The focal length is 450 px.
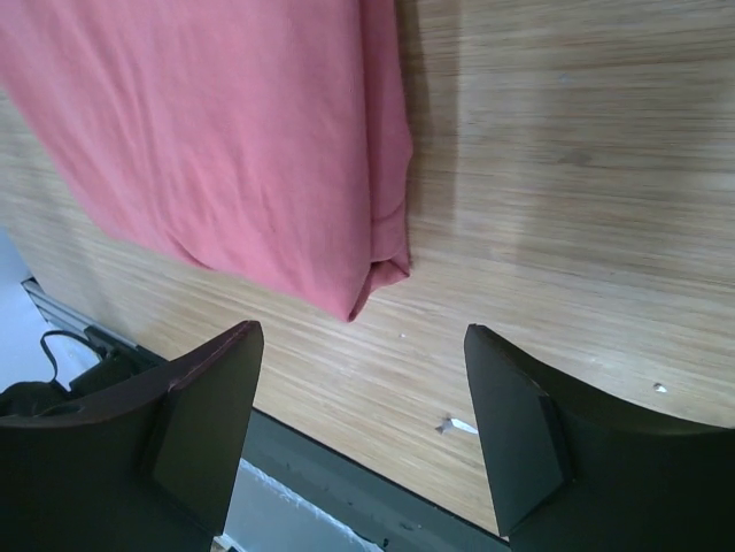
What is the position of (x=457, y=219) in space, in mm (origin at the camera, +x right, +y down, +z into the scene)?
(34, -22, 173)

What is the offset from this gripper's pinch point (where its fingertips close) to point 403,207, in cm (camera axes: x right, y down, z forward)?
(1.6, -4.5, 2.9)

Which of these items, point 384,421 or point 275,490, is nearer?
point 384,421

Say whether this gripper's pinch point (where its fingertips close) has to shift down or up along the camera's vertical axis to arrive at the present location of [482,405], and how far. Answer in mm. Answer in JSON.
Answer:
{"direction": "down", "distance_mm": 18}

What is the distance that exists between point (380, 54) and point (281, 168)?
0.173 ft

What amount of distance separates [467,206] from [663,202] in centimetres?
6.2

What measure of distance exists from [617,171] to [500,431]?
0.08 m

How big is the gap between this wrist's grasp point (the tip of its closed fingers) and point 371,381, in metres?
0.13

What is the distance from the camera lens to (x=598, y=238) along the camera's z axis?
0.15m

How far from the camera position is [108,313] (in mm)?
514

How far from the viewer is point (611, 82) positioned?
12.2 centimetres

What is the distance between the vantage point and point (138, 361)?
514 mm

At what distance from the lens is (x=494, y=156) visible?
0.498ft

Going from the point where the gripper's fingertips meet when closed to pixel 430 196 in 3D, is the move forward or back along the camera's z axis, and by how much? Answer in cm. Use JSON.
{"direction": "forward", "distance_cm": 2.6}

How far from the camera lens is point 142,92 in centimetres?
20.3

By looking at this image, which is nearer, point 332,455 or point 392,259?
point 392,259

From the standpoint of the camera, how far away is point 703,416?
0.16 meters

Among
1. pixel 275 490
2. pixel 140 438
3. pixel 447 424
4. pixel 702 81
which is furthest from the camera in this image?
pixel 275 490

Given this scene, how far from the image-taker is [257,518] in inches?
23.76

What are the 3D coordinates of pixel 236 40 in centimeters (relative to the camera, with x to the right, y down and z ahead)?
(-4.5, -7.9, 15.1)

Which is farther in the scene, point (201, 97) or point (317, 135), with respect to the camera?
point (201, 97)

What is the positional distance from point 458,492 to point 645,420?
0.24 metres

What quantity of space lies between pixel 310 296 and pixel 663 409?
0.14 metres

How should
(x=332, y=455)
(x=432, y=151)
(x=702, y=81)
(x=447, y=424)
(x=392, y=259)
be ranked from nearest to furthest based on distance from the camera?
(x=702, y=81), (x=432, y=151), (x=392, y=259), (x=447, y=424), (x=332, y=455)

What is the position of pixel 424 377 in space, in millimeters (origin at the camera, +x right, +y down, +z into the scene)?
(29, 54, 237)

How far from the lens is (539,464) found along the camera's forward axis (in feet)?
0.28

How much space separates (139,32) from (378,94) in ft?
0.37
